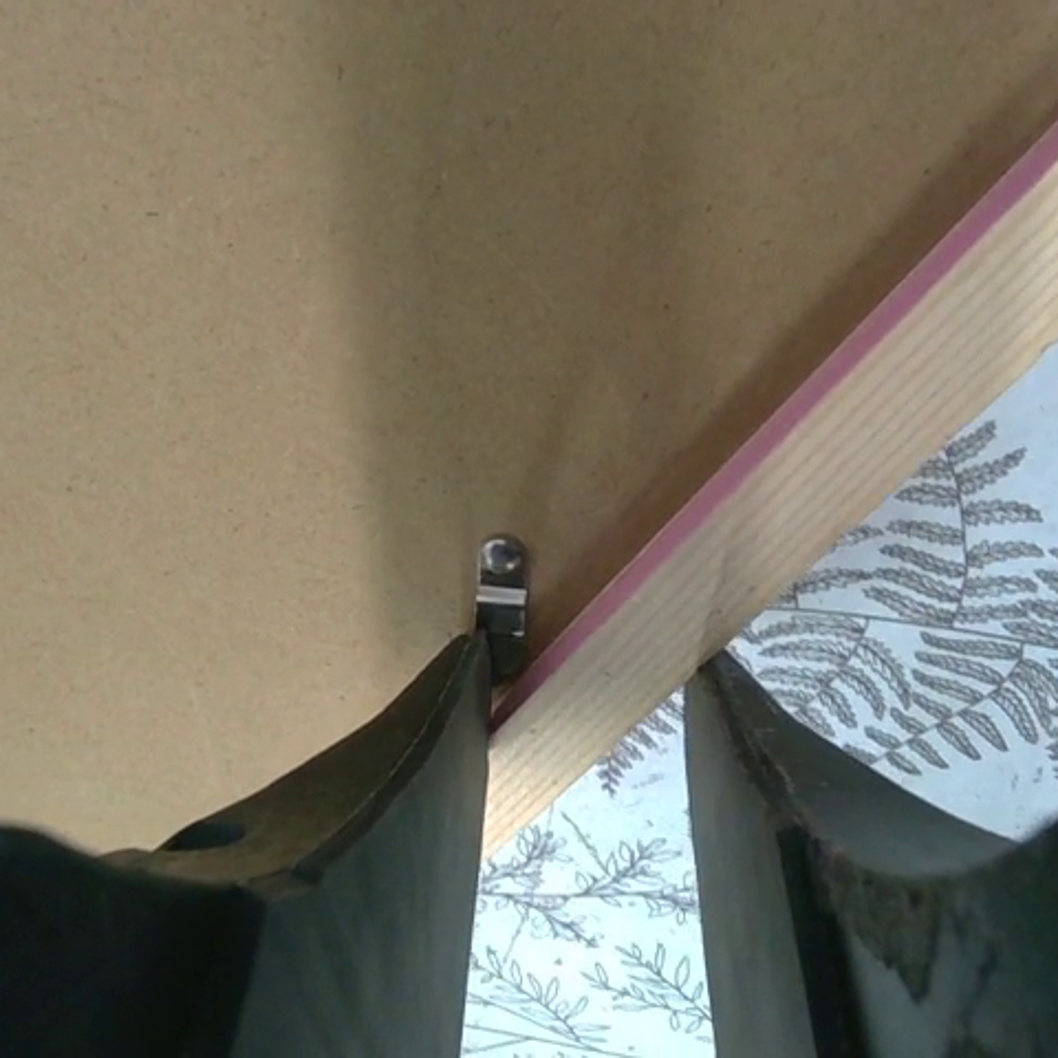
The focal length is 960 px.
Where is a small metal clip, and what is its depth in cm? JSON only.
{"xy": [503, 594], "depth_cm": 14.6}
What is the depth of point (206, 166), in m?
0.120
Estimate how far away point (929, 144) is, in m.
0.110
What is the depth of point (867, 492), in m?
0.124
